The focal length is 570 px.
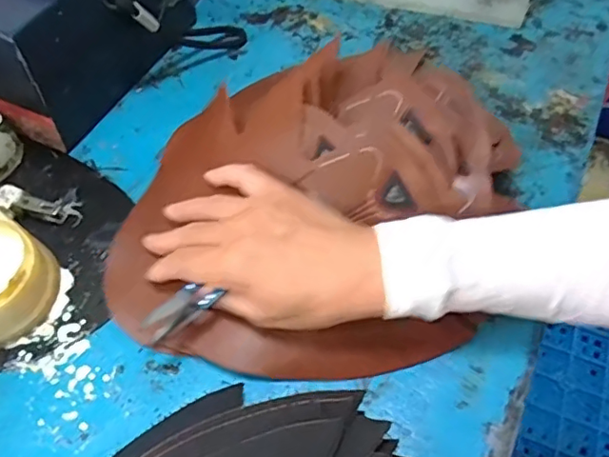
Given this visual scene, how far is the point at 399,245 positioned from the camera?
1.072 feet

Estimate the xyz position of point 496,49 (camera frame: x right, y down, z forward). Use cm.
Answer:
(17.9, -16.8, 53.8)

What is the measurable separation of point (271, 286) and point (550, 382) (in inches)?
23.50

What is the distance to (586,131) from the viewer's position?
0.47 m

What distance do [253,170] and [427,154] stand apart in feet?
0.37

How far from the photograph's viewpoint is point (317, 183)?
1.224 feet

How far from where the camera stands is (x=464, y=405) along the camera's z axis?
1.143ft

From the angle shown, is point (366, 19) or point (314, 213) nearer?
point (314, 213)

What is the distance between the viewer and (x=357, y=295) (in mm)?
322

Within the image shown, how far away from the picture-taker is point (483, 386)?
35.5 centimetres

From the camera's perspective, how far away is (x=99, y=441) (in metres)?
0.33

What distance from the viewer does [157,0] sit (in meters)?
0.48

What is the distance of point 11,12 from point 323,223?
25.8cm

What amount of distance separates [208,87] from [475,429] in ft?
1.16

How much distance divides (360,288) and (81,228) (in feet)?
0.73

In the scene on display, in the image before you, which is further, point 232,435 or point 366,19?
point 366,19

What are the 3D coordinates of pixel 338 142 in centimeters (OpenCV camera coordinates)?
(2.2, -5.7, 37.6)

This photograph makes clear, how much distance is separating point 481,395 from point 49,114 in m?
0.37

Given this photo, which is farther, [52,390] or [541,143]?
[541,143]

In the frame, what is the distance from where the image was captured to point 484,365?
36.1cm

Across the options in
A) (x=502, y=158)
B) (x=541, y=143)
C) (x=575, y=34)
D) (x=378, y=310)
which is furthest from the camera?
(x=575, y=34)

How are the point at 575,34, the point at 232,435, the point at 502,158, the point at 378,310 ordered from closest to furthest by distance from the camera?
the point at 232,435
the point at 378,310
the point at 502,158
the point at 575,34

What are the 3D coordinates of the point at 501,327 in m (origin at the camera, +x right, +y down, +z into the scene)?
(0.127, 0.064, 0.371)
